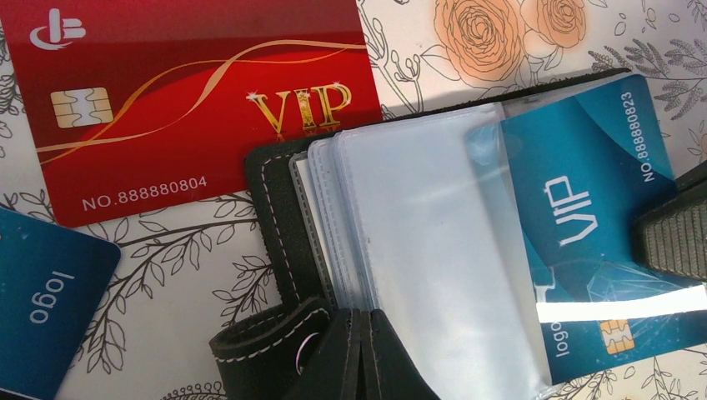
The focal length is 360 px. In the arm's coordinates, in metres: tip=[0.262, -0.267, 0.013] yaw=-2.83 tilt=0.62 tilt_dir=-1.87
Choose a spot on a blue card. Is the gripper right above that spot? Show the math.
Blue card: pixel (57, 262)
Spot straight below the gripper: (350, 321)
Offset right in the picture ≈ -0.069 m
Offset up in the picture ≈ 0.020 m
Picture right, in the arm's axes = (cos(yaw), sin(yaw)) = (cos(-2.83), sin(-2.83)) = (-0.952, -0.307)
Picture up, in the arm's axes = (-sin(yaw), cos(yaw)) = (0.307, -0.952)
Move = offset right × picture right + offset up × picture up = -0.069 × (-0.952, -0.307) + 0.020 × (0.307, -0.952) = (0.072, 0.002) m
New position = tip + move = (0.262, -0.267) + (0.072, 0.002) = (0.334, -0.265) m
Distance to move = √(0.072² + 0.002²) = 0.072 m
Lined up (within 0.02 m)? 0.072 ≥ 0.02, so no
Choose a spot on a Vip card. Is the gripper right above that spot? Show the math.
Vip card: pixel (165, 85)
Spot straight below the gripper: (350, 321)
Offset right in the picture ≈ -0.048 m
Offset up in the picture ≈ 0.063 m
Picture right, in the arm's axes = (cos(yaw), sin(yaw)) = (cos(-2.83), sin(-2.83)) = (-0.952, -0.307)
Picture up, in the arm's axes = (-sin(yaw), cos(yaw)) = (0.307, -0.952)
Move = offset right × picture right + offset up × picture up = -0.048 × (-0.952, -0.307) + 0.063 × (0.307, -0.952) = (0.065, -0.045) m
New position = tip + move = (0.262, -0.267) + (0.065, -0.045) = (0.327, -0.312) m
Distance to move = √(0.065² + (-0.045)²) = 0.079 m
Lined up (within 0.02 m)? 0.079 ≥ 0.02, so no
